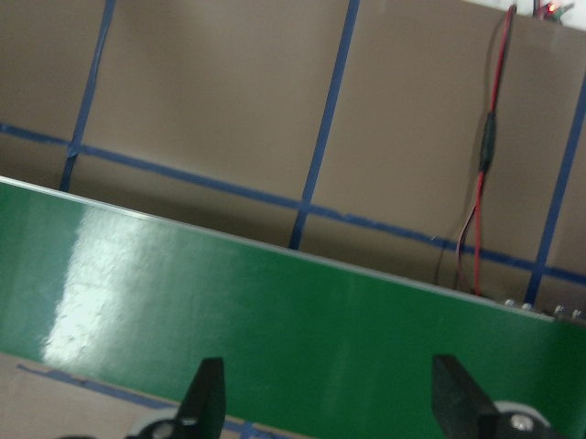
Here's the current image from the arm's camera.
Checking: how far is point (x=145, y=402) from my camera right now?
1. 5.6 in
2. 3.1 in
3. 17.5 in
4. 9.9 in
3
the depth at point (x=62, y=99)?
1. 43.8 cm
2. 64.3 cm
1
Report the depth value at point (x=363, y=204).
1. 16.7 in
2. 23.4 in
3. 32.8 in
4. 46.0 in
1
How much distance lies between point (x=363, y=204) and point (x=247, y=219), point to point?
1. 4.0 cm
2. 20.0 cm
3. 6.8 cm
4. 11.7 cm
4
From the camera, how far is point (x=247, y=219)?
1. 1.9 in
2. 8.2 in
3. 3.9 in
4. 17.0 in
4
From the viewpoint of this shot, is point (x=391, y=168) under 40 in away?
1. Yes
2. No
1
